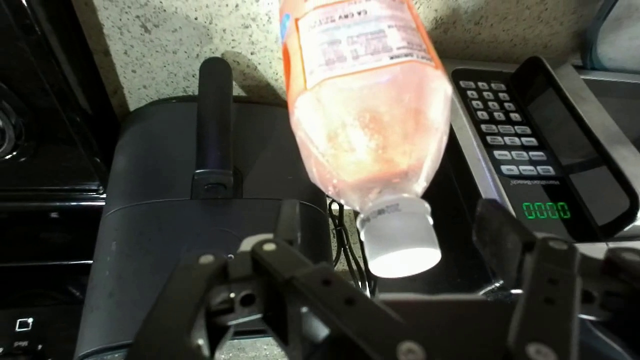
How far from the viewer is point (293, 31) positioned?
0.629 ft

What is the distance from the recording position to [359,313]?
82 millimetres

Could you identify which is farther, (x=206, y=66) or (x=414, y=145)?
(x=206, y=66)

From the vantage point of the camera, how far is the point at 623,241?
31.3 centimetres

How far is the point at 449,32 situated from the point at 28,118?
0.476 m

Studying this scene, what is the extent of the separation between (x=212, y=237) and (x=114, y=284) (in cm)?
9.3

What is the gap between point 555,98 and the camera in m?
0.367

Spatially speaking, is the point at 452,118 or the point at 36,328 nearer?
the point at 452,118

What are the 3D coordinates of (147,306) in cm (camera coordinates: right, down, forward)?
(-15.0, 10.8, 31.5)

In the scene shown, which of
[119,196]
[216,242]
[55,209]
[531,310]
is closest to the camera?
[531,310]

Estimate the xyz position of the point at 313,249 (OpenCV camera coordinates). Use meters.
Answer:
(-0.009, 0.073, 0.389)

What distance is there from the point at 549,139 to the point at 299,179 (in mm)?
262

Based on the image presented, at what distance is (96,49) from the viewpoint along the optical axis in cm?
39.4

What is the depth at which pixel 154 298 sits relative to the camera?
0.319 m

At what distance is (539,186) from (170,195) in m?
0.354

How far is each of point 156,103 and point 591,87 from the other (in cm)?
53.7

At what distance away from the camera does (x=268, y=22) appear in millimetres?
393

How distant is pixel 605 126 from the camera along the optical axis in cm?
33.5

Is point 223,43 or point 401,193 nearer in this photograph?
point 401,193

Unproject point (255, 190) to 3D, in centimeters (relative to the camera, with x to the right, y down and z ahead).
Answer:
(-7.1, 1.0, 38.7)

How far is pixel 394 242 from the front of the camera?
150 millimetres

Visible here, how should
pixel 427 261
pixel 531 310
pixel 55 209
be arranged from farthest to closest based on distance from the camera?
pixel 55 209 → pixel 427 261 → pixel 531 310

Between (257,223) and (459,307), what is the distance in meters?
0.294
